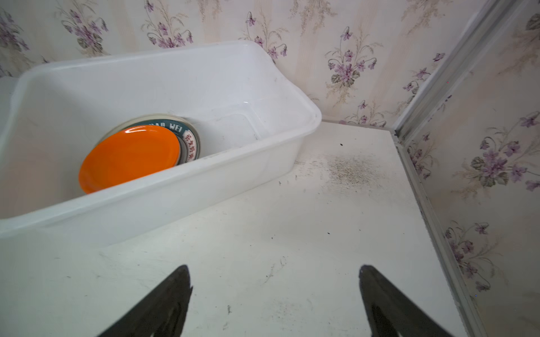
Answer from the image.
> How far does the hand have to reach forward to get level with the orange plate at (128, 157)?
Roughly 9.8 in ahead of the tips.
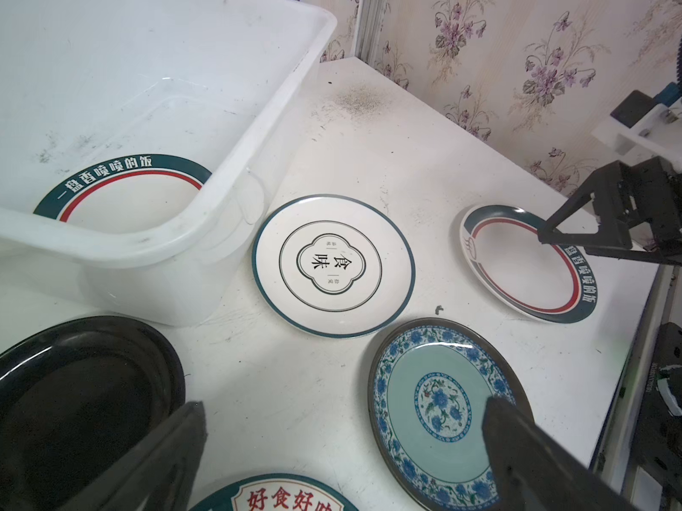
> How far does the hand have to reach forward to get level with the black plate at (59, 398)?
Roughly 3.4 in ahead of the tips.
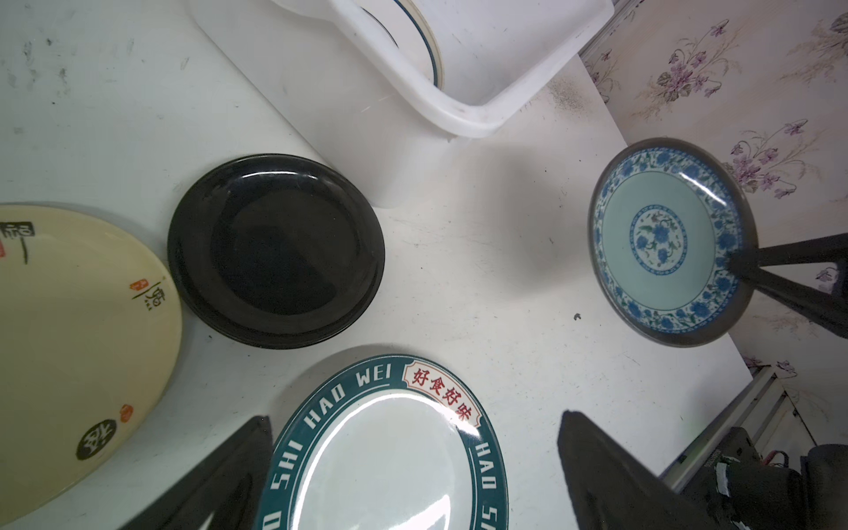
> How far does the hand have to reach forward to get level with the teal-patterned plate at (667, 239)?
Roughly 6.4 in ahead of the tips.
